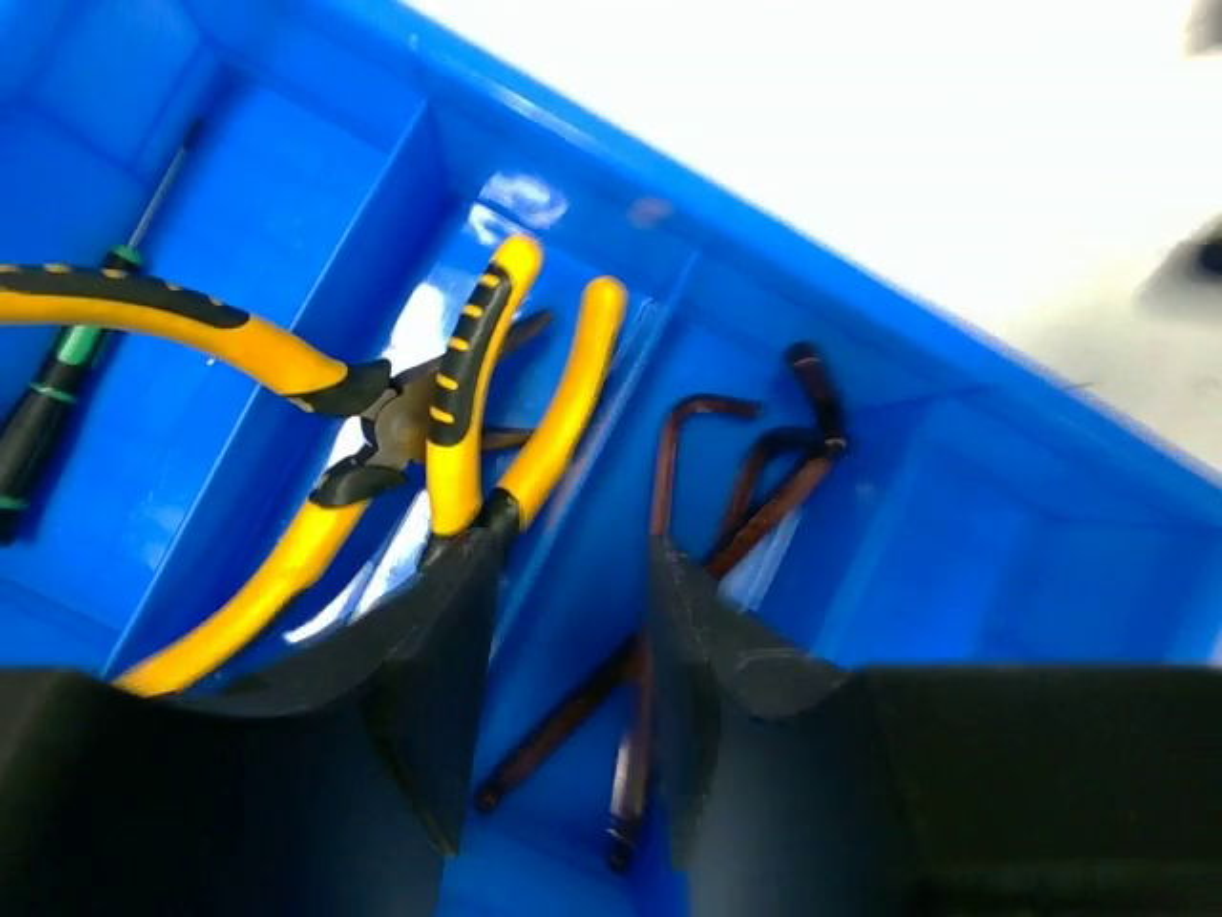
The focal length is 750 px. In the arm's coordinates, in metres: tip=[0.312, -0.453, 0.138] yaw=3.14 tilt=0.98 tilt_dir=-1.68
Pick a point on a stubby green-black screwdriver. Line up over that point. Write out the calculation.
Stubby green-black screwdriver: at (31, 434)
Going straight down, the gripper lands at: (537, 543)
Error right in the picture ≈ -0.153 m
Error up in the picture ≈ 0.032 m
Picture right, in the arm's axes = (cos(yaw), sin(yaw)) = (cos(3.14), sin(3.14)) = (-1.000, 0.002)
Picture up, in the arm's axes = (-sin(yaw), cos(yaw)) = (-0.002, -1.000)
Move = error right · picture right + error up · picture up = -0.153 · (-1.000, 0.002) + 0.032 · (-0.002, -1.000) = (0.153, -0.032) m
Target = tip + move = (0.312, -0.453) + (0.153, -0.032) = (0.465, -0.485) m
Length of the move = √(0.153² + (-0.032)²) = 0.156 m
Lined up before moving (within 0.02 m)? 0.156 ≥ 0.02, so no
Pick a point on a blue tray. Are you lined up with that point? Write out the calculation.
Blue tray: at (995, 524)
Going straight down, the gripper lands at: (537, 543)
Error right in the picture ≈ 0.168 m
Error up in the picture ≈ 0.006 m
Picture right, in the arm's axes = (cos(yaw), sin(yaw)) = (cos(3.14), sin(3.14)) = (-1.000, 0.002)
Picture up, in the arm's axes = (-sin(yaw), cos(yaw)) = (-0.002, -1.000)
Move = error right · picture right + error up · picture up = 0.168 · (-1.000, 0.002) + 0.006 · (-0.002, -1.000) = (-0.168, -0.006) m
Target = tip + move = (0.312, -0.453) + (-0.168, -0.006) = (0.144, -0.459) m
Length of the move = √((-0.168)² + (-0.006)²) = 0.168 m
Lined up (within 0.02 m)? 0.168 ≥ 0.02, so no
